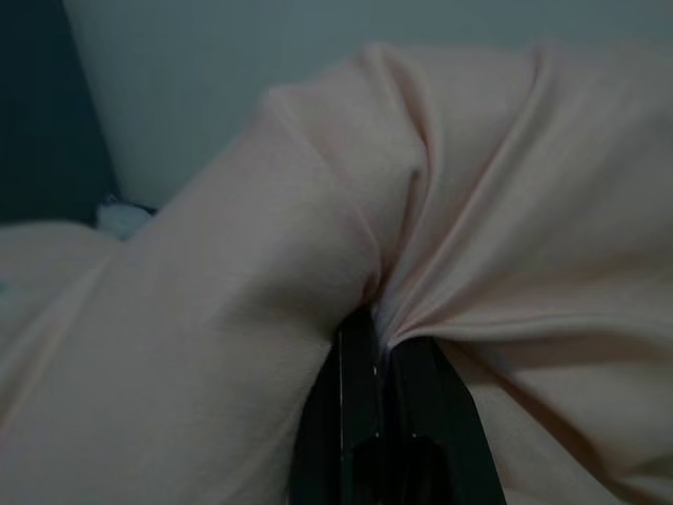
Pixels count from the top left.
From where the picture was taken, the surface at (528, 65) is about 10 cm away.
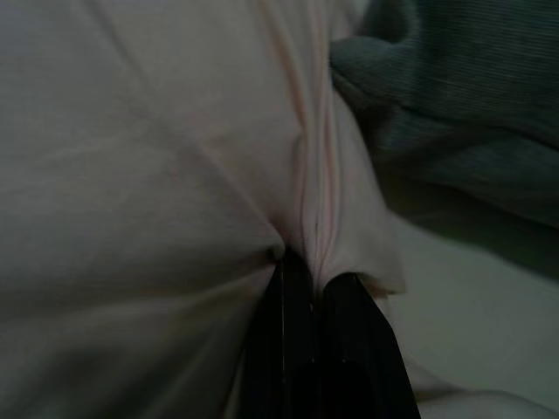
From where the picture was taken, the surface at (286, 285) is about 8 cm away.
